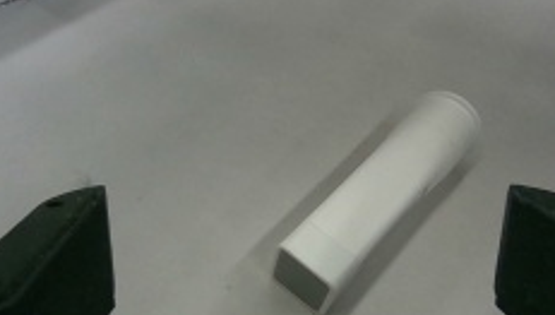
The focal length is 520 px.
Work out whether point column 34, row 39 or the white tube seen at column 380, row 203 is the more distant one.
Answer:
Point column 34, row 39.
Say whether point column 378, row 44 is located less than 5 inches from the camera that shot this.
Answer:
No.
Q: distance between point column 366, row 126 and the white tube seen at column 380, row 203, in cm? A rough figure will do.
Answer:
6 centimetres.
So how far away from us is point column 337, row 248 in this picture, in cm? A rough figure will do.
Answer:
14 centimetres.
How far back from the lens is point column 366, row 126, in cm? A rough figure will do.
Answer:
21 centimetres.
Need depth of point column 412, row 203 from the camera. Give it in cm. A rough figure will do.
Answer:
16 centimetres.
